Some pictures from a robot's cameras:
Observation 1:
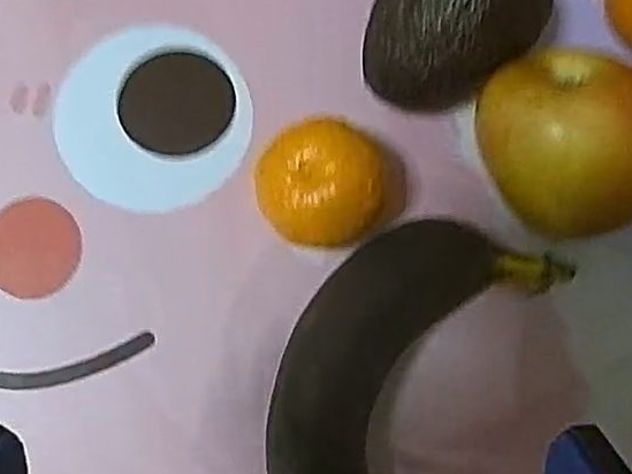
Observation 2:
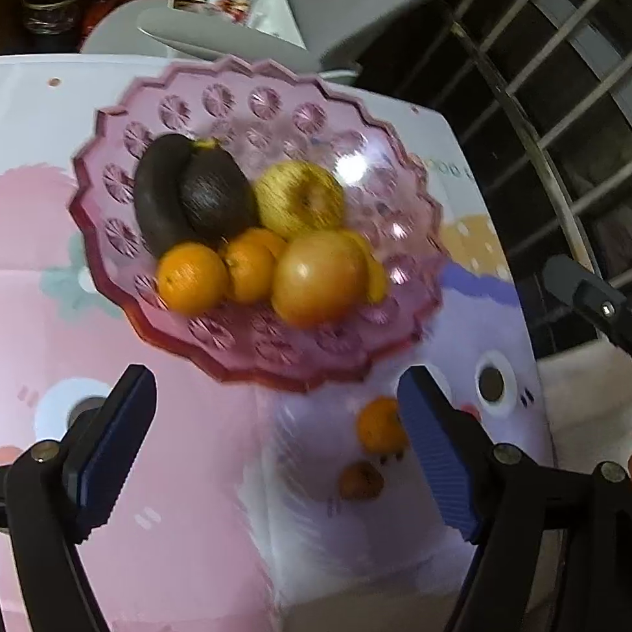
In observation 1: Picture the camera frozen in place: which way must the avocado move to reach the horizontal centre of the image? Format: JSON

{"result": "left"}

